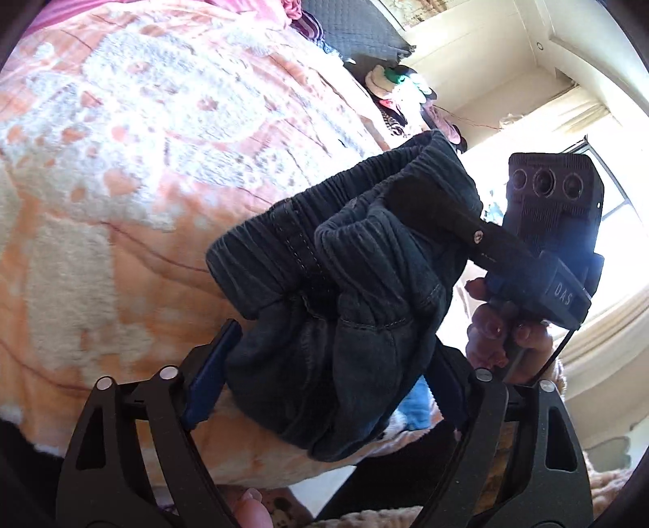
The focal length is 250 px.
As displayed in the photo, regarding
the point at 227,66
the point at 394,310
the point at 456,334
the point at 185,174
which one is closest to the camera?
the point at 394,310

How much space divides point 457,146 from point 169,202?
93.72 inches

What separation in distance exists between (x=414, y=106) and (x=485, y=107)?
1068 millimetres

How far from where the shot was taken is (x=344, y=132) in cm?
44.7

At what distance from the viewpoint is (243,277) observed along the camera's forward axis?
0.108 meters

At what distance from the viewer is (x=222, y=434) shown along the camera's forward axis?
0.105 m

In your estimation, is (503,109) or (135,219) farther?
(503,109)

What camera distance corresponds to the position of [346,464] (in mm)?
199

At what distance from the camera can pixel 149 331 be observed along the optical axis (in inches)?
3.82

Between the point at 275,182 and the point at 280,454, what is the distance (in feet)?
0.715

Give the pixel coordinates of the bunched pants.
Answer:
[337, 293]

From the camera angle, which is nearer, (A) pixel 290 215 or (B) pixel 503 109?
(A) pixel 290 215

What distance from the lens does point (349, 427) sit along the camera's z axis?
83 mm

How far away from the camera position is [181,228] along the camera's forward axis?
126 mm

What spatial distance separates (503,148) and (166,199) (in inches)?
96.91

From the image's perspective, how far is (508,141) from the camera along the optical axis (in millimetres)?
1599

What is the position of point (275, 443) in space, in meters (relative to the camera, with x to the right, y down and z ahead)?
(-0.031, 0.118, 0.125)

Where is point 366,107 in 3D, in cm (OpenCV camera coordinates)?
(19.9, -71.0, 101.0)
